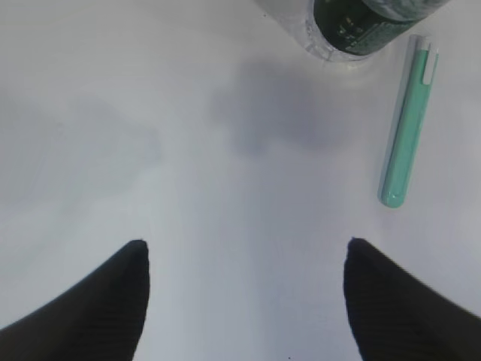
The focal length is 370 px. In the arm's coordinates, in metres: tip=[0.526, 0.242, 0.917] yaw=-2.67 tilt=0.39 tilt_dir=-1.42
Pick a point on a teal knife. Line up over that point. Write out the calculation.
Teal knife: at (407, 128)
Where the gripper would land: (218, 218)
Offset right in the image ≈ 0.135 m
Offset up in the image ≈ 0.067 m
Image right, in the arm's axes = (cos(yaw), sin(yaw)) = (cos(-2.67), sin(-2.67)) = (-0.891, -0.454)
Image up, in the arm's axes = (-sin(yaw), cos(yaw)) = (0.454, -0.891)
Move = offset right * image right + offset up * image up = 0.135 * (-0.891, -0.454) + 0.067 * (0.454, -0.891) = (-0.090, -0.121) m
Target = tip + move = (0.526, 0.242) + (-0.090, -0.121) = (0.436, 0.121) m
Length of the move = sqrt((-0.090)^2 + (-0.121)^2) = 0.151 m
Already lined up (within 0.02 m)? 0.151 >= 0.02, so no
